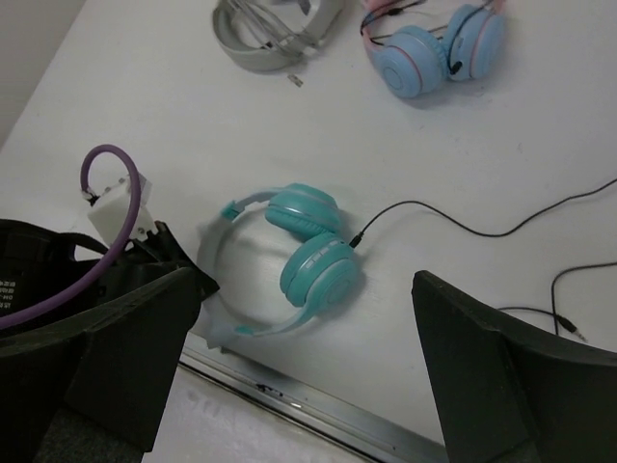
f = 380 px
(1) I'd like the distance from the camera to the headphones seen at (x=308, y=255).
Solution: 0.382 m
